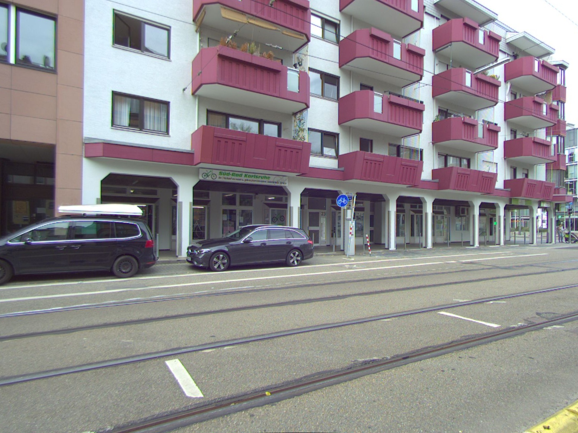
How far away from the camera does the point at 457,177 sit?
20.9 m

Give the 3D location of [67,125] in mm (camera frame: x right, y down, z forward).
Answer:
(-7240, -2866, 11897)

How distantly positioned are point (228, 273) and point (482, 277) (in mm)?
7070

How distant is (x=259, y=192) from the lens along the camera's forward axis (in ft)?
65.3

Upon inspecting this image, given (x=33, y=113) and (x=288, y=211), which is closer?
(x=33, y=113)

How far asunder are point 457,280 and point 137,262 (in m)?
9.00

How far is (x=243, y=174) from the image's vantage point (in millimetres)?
15074

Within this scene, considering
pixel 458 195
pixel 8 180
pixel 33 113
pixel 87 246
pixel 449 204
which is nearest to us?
pixel 87 246

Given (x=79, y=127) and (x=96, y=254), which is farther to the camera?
(x=79, y=127)

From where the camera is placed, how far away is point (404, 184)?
20219mm

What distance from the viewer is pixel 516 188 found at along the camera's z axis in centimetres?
2487

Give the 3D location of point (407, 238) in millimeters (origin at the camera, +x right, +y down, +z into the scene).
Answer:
(8839, 1574, 26220)

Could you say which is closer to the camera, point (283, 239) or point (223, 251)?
point (223, 251)

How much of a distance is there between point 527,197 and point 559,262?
17341 millimetres

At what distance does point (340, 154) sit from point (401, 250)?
231 inches

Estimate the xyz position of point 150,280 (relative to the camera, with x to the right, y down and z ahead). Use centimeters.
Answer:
(-355, 157, 921)

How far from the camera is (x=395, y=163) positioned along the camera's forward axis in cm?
1800

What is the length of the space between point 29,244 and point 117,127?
5.03 meters

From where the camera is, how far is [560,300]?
6.57 meters

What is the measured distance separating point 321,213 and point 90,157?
13278 mm

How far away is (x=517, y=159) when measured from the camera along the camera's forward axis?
2700 centimetres

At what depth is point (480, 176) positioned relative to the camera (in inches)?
867

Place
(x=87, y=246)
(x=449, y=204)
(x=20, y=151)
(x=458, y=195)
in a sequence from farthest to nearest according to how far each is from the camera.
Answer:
1. (x=449, y=204)
2. (x=458, y=195)
3. (x=20, y=151)
4. (x=87, y=246)
